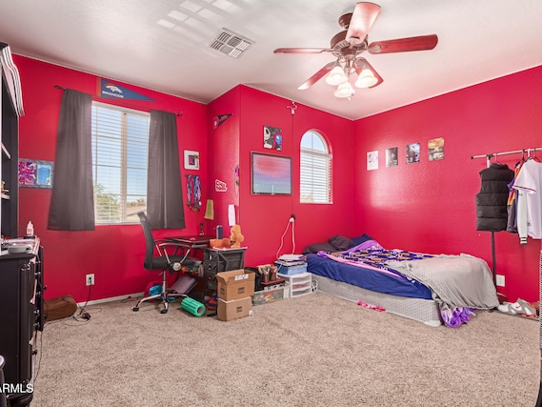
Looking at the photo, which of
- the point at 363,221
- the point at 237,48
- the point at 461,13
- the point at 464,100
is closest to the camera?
the point at 461,13

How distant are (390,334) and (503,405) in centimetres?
99

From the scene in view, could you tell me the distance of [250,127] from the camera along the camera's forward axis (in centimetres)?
389

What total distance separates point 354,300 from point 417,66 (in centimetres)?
276

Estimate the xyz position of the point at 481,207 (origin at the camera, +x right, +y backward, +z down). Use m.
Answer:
(2.38, -3.37, 0.04)

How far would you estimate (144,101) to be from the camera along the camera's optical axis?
383cm

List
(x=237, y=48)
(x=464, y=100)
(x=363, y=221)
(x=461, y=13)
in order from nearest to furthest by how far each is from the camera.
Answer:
(x=461, y=13) < (x=237, y=48) < (x=464, y=100) < (x=363, y=221)

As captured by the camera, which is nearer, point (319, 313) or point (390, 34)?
point (390, 34)

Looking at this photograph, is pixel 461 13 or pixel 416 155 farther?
pixel 416 155

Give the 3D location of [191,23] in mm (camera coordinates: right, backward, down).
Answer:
(-682, -2553, -1553)

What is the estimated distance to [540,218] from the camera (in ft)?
9.79

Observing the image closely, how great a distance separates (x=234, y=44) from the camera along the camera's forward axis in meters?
2.86

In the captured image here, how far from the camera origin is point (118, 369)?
2028 millimetres

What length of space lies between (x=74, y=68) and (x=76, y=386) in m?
3.22

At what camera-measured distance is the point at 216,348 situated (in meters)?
2.35

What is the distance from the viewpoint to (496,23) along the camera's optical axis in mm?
2529

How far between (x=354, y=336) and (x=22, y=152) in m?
3.74

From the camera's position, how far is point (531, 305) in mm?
3115

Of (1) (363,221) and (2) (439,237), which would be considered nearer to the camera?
(2) (439,237)

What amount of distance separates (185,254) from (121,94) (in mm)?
2119

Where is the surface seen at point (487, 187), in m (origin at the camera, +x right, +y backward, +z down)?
(2.42, -3.33, -0.18)

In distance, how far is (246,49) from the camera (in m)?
2.94

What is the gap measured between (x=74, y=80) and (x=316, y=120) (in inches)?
128
